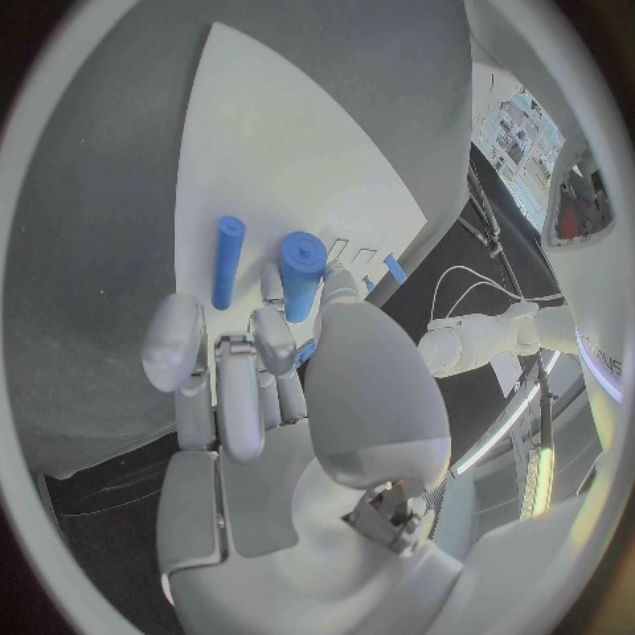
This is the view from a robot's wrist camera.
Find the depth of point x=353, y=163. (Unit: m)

Somewhere near 0.101 m.

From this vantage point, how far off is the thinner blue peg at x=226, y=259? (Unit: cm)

Looks like 8.3 cm.

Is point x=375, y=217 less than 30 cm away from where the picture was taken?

yes

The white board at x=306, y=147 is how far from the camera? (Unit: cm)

7.6 cm or so.

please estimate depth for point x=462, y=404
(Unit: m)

The camera is 0.778 m from point x=462, y=404.

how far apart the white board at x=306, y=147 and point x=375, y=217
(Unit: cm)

I'd say 11.3 cm.

